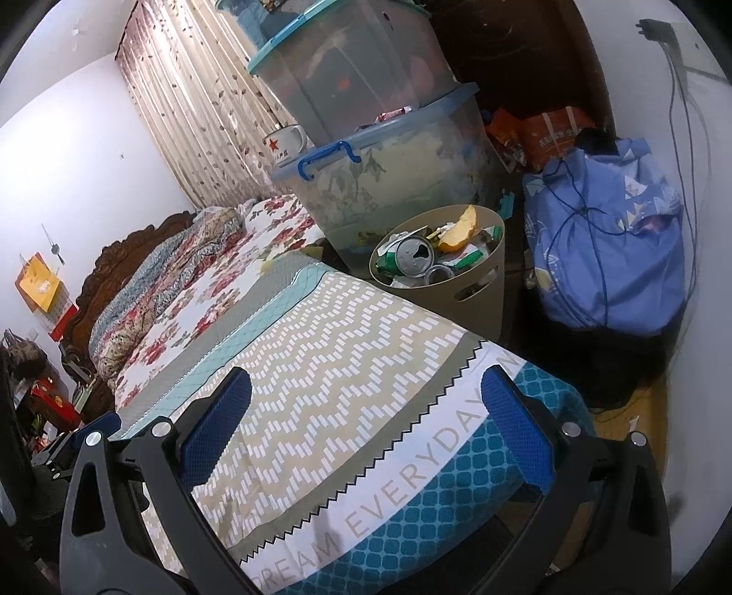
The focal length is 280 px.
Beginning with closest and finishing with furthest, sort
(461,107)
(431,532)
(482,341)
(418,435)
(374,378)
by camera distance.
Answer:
(431,532)
(418,435)
(482,341)
(374,378)
(461,107)

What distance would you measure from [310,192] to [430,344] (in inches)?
20.79

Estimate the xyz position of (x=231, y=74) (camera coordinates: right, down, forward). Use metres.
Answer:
(-0.754, -1.230, 1.082)

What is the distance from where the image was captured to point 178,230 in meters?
2.082

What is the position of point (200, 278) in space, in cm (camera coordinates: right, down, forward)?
(-89.4, -8.6, 133.9)

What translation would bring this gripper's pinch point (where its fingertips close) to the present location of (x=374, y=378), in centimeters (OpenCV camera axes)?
(0.7, 4.1, 12.6)

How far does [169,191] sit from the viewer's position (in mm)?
2020

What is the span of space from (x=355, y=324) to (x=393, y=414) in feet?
0.447

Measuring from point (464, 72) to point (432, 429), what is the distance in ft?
4.073

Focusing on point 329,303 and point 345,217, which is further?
point 345,217

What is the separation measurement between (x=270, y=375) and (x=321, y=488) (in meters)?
0.172

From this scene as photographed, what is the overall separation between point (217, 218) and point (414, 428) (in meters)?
1.702

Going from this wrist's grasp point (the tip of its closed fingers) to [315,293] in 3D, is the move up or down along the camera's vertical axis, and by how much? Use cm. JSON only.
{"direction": "up", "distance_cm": 3.9}

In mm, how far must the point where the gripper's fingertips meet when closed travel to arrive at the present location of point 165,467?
97

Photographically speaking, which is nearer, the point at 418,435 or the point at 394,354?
the point at 418,435

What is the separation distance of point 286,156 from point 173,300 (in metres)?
1.192

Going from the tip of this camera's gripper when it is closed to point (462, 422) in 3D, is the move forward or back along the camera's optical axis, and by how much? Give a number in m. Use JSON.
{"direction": "forward", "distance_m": 0.055}

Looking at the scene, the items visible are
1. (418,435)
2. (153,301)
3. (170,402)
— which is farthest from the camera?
(153,301)

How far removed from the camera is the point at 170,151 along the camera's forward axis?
70.85 inches

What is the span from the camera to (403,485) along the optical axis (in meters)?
0.164

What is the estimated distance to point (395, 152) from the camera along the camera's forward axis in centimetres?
47.3

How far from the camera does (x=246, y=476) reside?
21.4 cm

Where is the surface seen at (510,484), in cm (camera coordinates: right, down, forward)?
(9.5, 12.4, 13.6)

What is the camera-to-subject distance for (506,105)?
870mm

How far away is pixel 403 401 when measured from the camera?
222 mm

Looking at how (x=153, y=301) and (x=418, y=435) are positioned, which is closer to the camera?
(x=418, y=435)

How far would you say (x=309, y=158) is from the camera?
528 mm
